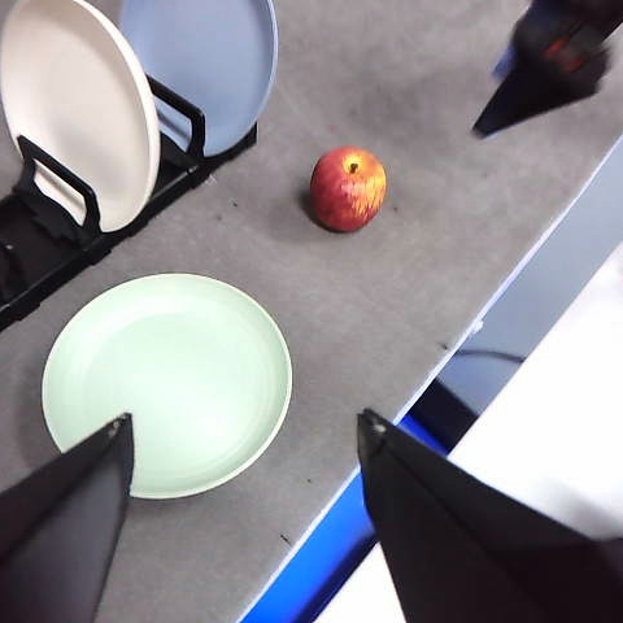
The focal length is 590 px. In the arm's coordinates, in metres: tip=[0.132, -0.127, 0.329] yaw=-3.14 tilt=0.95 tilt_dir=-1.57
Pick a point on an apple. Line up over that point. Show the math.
Apple: pixel (348, 184)
Spot straight below the gripper: (248, 619)
Gap right in the picture: about 0.095 m
Gap up in the picture: about 0.350 m
Picture right, in the arm's axes = (cos(yaw), sin(yaw)) = (cos(-3.14), sin(-3.14)) = (-1.000, -0.002)
Picture up, in the arm's axes = (-sin(yaw), cos(yaw)) = (0.002, -1.000)
Move = gap right * picture right + gap up * picture up = 0.095 * (-1.000, -0.002) + 0.350 * (0.002, -1.000) = (-0.094, -0.350) m
Target = tip + move = (0.132, -0.127) + (-0.094, -0.350) = (0.038, -0.477) m
Length of the move = sqrt((-0.094)^2 + (-0.350)^2) = 0.362 m
Lined up already (within 0.02 m)? 0.362 >= 0.02, so no
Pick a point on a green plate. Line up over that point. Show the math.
Green plate: pixel (178, 351)
Spot straight below the gripper: (248, 619)
Gap right in the picture: about -0.060 m
Gap up in the picture: about 0.205 m
Picture right, in the arm's axes = (cos(yaw), sin(yaw)) = (cos(-3.14), sin(-3.14)) = (-1.000, -0.002)
Picture up, in the arm's axes = (-sin(yaw), cos(yaw)) = (0.002, -1.000)
Move = gap right * picture right + gap up * picture up = -0.060 * (-1.000, -0.002) + 0.205 * (0.002, -1.000) = (0.060, -0.205) m
Target = tip + move = (0.132, -0.127) + (0.060, -0.205) = (0.192, -0.332) m
Length of the move = sqrt(0.060^2 + (-0.205)^2) = 0.214 m
Lined up already (within 0.02 m)? 0.214 >= 0.02, so no
